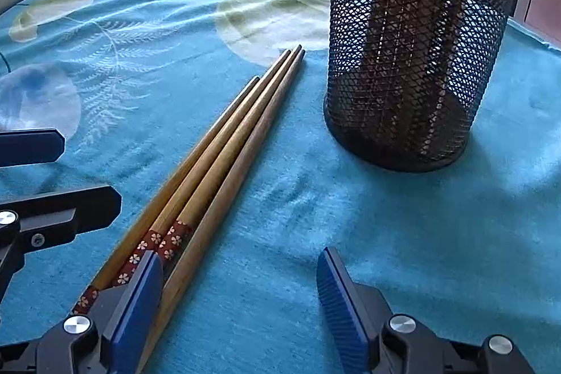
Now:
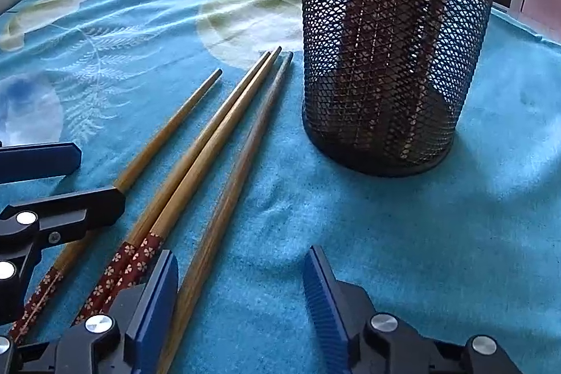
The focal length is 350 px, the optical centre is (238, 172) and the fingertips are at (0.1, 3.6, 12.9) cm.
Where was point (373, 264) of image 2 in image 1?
[396, 254]
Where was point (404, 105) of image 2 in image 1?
[427, 101]
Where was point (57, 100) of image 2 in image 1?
[74, 90]
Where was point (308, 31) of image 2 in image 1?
[333, 30]
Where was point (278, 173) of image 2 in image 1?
[303, 166]
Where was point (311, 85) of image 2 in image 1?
[335, 82]
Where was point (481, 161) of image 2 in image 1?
[494, 159]
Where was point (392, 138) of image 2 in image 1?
[413, 134]
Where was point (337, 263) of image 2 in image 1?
[362, 254]
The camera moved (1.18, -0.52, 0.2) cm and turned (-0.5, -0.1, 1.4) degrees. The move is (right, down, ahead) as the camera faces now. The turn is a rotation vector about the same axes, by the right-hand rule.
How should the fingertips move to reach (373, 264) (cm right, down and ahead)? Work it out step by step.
Match in image 1: (396, 254)
Lens distortion: too large to triangulate
Depth: about 12.3 cm
Right of the camera: about 5.1 cm
Down from the camera: about 3.5 cm
Offset = (right, down, depth) - fingertips = (5.1, 3.5, 12.3) - (0.1, 3.6, 12.9) = (5.0, -0.1, -0.6) cm
Is that point where the fingertips would close? no
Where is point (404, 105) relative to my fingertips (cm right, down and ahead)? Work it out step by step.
Match in image 1: (427, 101)
Lens distortion: too large to triangulate
Depth: about 12.1 cm
Right of the camera: about 6.3 cm
Down from the camera: about -2.5 cm
Offset = (right, down, depth) - fingertips = (6.3, -2.5, 12.1) - (0.1, 3.6, 12.9) = (6.2, -6.1, -0.8) cm
Is that point where the fingertips would close? no
